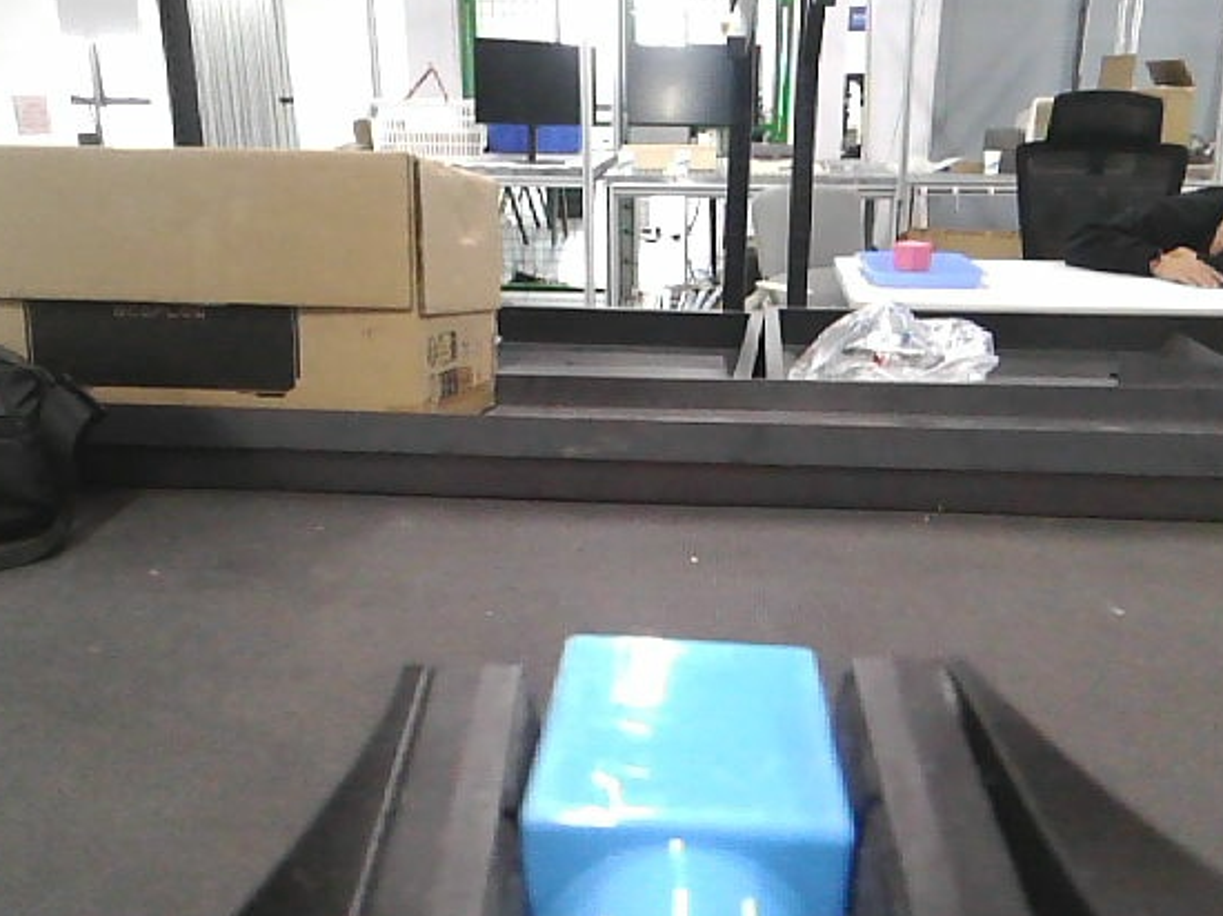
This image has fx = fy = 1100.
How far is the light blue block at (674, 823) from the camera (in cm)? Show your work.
Actual size ~ 2.6 cm
Edges: (523, 823), (854, 823)
Size in pixels = 854 - 523 = 331 px
Distance from the camera = focal length * actual size / size in pixels = 1100 * 2.6 / 331 = 8.6 cm
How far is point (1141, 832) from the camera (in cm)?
8.4
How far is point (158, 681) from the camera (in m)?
0.666
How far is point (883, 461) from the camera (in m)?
0.909
